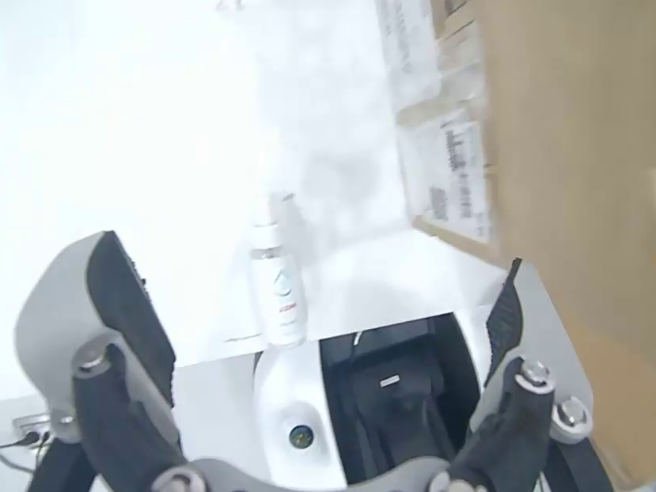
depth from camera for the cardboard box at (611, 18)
Around 3.9 inches

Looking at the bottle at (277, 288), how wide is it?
Around 1.6 inches

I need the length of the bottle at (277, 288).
Around 5.3 inches

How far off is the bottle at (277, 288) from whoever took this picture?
Around 13.0 inches

